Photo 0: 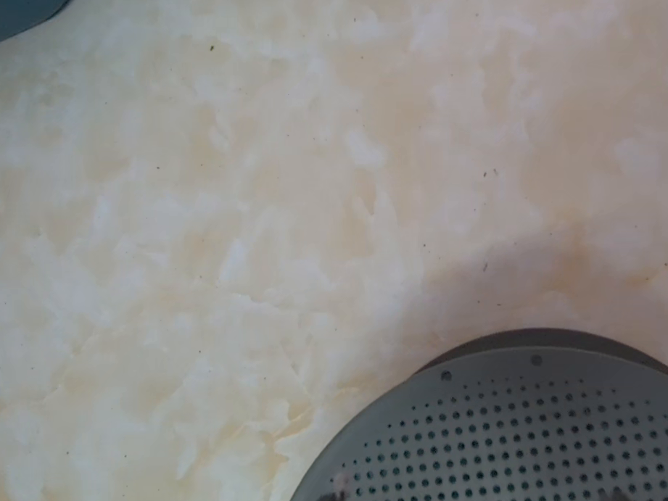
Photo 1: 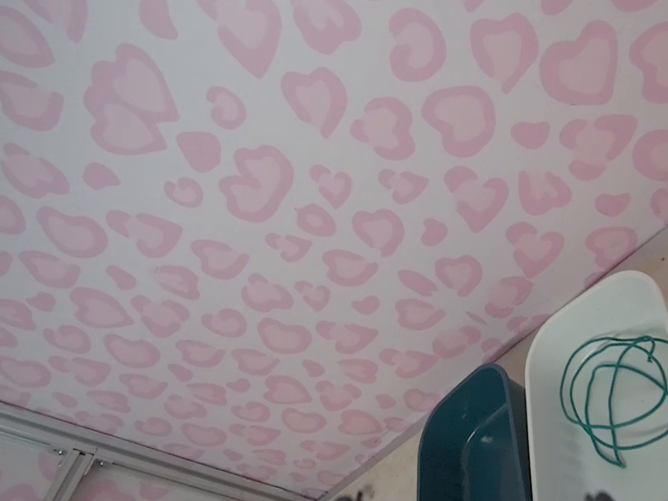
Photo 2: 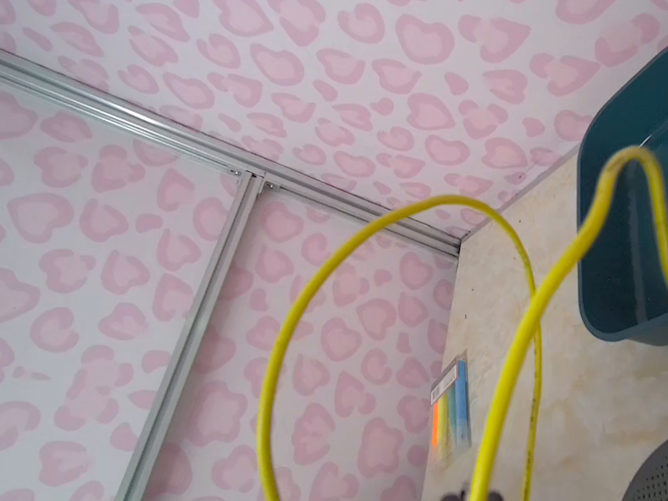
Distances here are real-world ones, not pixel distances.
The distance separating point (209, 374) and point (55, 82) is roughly 48.3 cm.
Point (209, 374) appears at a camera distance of 83.5 cm.
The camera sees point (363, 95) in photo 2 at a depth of 70.7 cm.
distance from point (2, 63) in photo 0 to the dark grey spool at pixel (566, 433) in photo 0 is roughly 36.1 cm
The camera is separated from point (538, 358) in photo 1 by 46.6 cm.
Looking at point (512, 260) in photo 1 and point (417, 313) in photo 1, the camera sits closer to point (512, 260) in photo 1.
